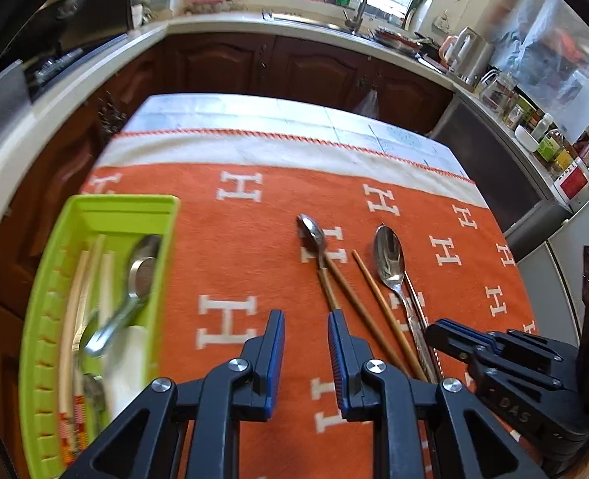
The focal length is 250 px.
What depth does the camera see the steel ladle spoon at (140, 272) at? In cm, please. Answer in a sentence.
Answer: The z-distance from the camera to the steel ladle spoon at (140, 272) is 17.8 centimetres.
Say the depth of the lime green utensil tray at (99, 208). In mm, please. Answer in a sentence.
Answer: Measured from the camera, the lime green utensil tray at (99, 208) is 178 millimetres away.
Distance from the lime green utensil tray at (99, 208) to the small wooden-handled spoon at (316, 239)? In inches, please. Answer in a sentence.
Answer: The distance separating the small wooden-handled spoon at (316, 239) and the lime green utensil tray at (99, 208) is roughly 8.2 inches.
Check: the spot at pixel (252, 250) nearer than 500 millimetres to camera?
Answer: Yes.
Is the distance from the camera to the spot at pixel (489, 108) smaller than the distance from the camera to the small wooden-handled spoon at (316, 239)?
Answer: No.
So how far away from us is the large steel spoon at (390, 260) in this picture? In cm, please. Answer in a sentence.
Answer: Looking through the camera, the large steel spoon at (390, 260) is about 23.6 centimetres away.
